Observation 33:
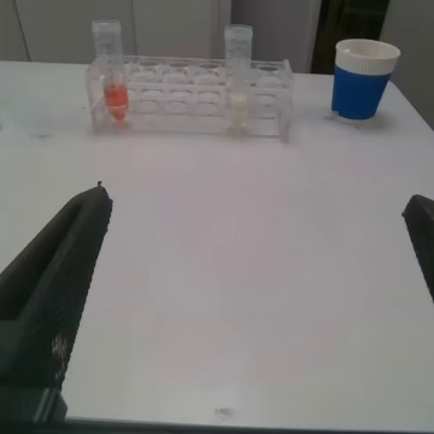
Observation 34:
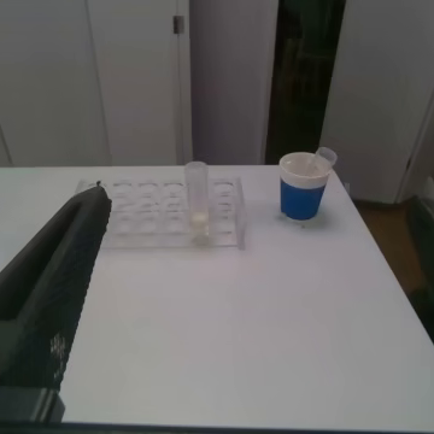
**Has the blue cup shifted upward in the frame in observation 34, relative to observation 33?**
no

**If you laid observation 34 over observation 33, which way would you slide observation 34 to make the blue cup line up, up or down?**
up

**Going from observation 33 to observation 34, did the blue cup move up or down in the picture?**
down

